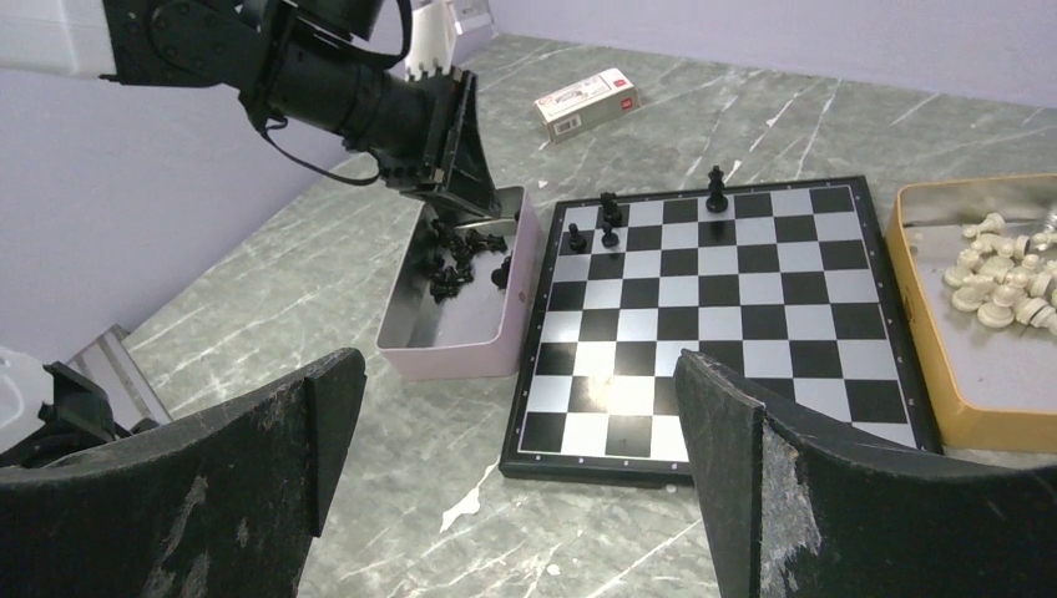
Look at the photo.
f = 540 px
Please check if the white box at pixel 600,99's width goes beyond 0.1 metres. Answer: no
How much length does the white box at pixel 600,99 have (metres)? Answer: about 0.113 metres
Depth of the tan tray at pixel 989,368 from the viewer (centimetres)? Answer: about 35.7 centimetres
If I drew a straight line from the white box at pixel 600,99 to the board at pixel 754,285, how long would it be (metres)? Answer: about 0.313 metres
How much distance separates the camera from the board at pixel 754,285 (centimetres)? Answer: about 42.9 centimetres
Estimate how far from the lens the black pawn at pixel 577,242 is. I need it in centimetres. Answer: about 50.6 centimetres
